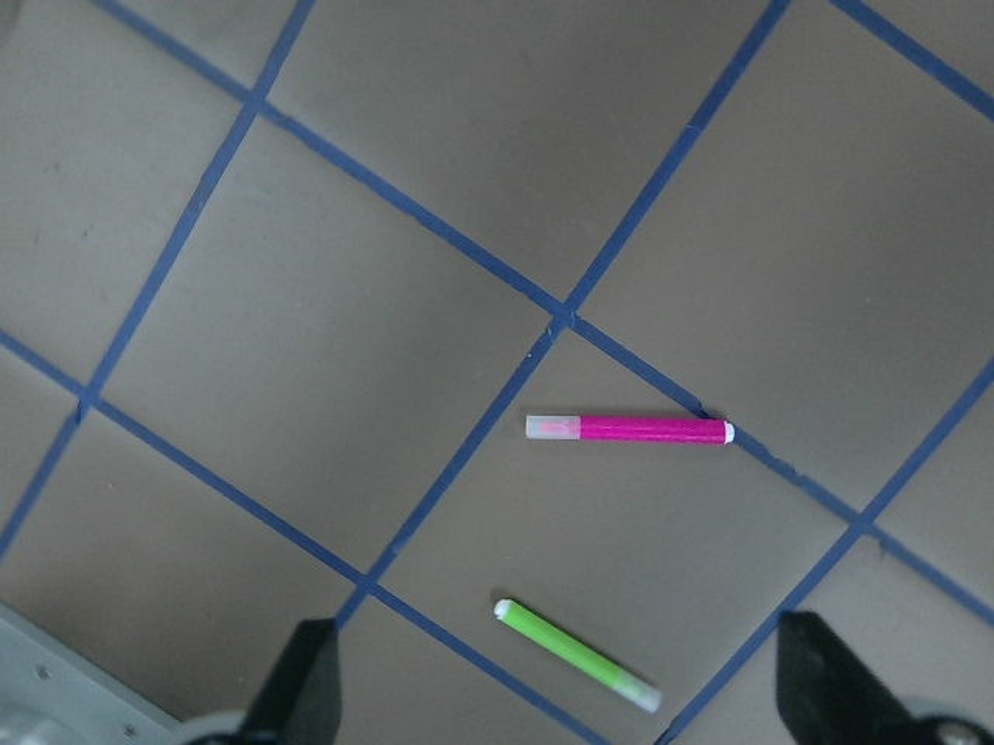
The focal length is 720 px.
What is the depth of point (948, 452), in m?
0.459
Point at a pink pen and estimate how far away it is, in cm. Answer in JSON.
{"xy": [629, 430], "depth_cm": 46.4}
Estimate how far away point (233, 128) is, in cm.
46.1
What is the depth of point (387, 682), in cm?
53.2
